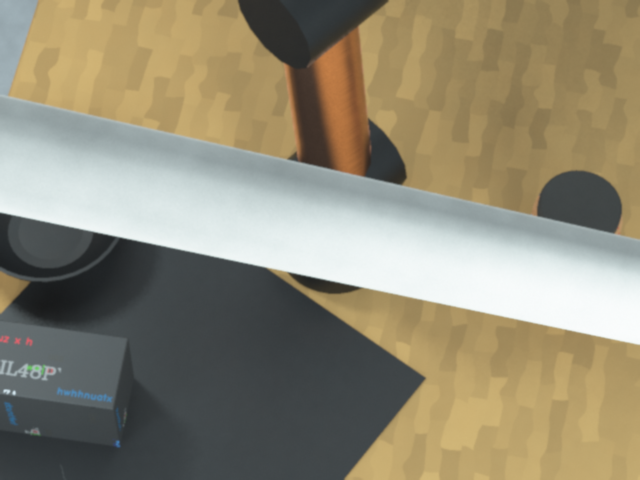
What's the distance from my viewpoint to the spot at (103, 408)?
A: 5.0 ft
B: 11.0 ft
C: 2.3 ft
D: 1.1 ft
A
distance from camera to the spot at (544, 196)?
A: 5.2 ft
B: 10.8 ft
A
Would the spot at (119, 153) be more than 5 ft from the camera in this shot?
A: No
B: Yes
A
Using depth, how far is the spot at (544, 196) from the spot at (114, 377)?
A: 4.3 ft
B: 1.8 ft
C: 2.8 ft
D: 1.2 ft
D
